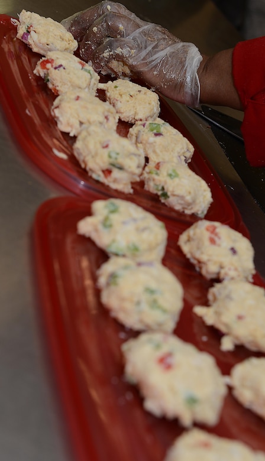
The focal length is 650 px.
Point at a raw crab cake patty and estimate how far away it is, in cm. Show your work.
Location: (175, 379)
Endpoints: (126, 341), (219, 413)
Apparent size = sqrt((219 - 126)^2 + (413 - 341)^2) = 118 px
True size: about 8.0 cm
Depth = focal length * true size / apparent size = 650 * 8.0 / 118 = 44.1 cm
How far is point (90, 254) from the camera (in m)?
0.52
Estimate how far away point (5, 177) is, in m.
0.55
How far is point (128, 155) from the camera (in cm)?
58.7
